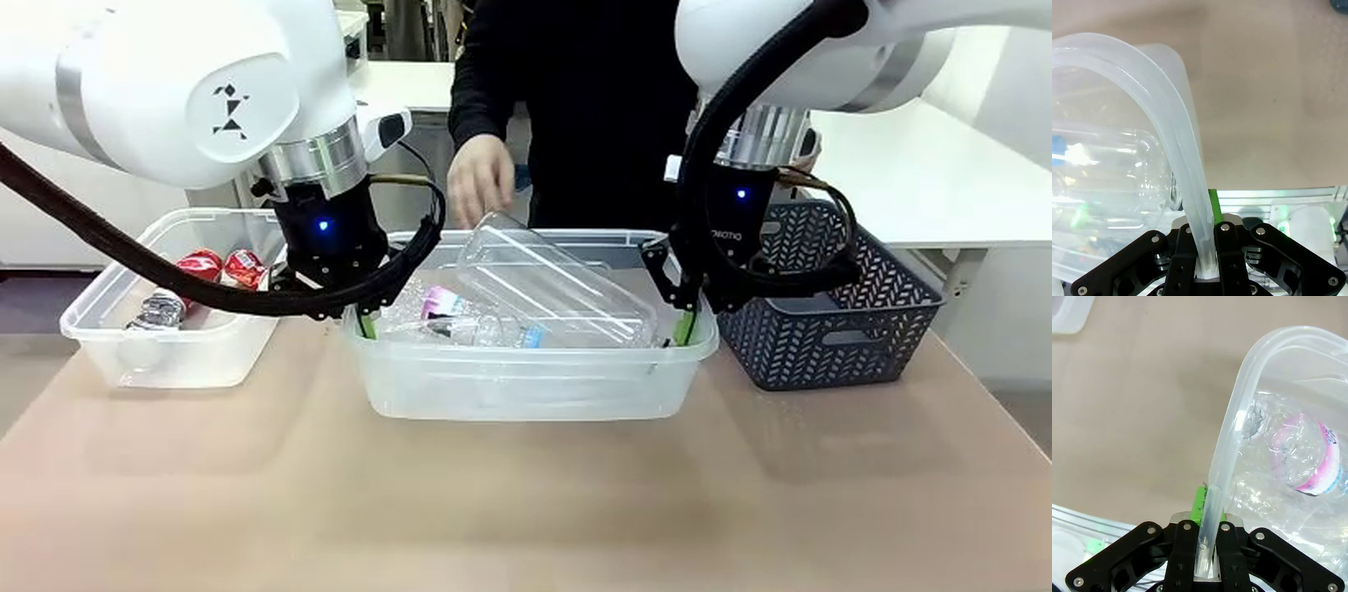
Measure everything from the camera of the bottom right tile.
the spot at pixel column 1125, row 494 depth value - 34.3 cm
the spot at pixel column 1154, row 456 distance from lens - 33.1 cm
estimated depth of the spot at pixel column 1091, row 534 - 51.7 cm
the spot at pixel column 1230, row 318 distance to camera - 28.7 cm
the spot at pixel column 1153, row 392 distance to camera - 30.7 cm
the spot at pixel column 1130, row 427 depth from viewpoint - 31.7 cm
